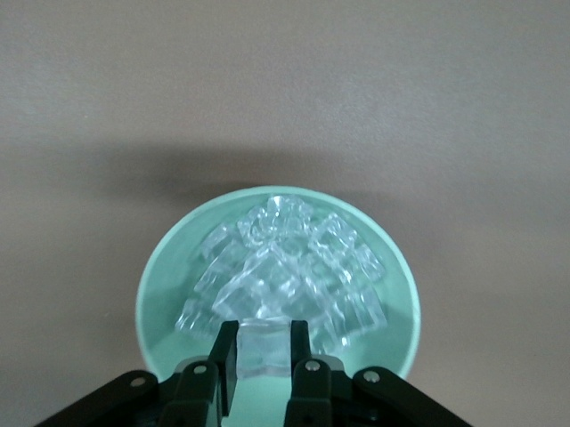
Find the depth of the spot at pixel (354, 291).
approx. 19 centimeters

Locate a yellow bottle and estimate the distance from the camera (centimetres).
I can't find the yellow bottle in this picture.

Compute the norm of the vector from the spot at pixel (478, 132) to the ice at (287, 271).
approx. 13 centimeters

